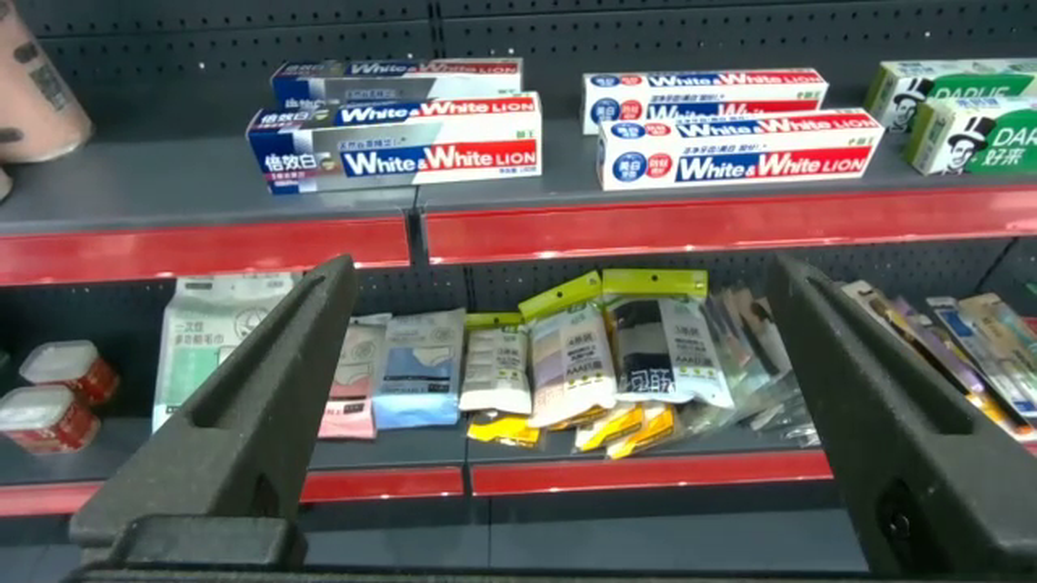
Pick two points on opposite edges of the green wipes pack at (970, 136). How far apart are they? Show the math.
Actual span ≈ 5.7 cm
Opposite edges: (969, 99), (971, 172)
Span in pixels = √((971 - 969)² + (172 - 99)²) = 73 px
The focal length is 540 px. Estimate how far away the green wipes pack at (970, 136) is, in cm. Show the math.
Distance from the camera = focal length · actual span / span in pixels = 540 · 5.7 / 73 = 42.2 cm
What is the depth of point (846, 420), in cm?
9.4
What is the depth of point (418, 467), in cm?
72.4
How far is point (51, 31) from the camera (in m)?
0.598
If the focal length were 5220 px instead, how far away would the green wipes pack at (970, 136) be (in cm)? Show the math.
Distance from the camera = focal length · actual span / span in pixels = 5220 · 5.7 / 73 = 407.6 cm
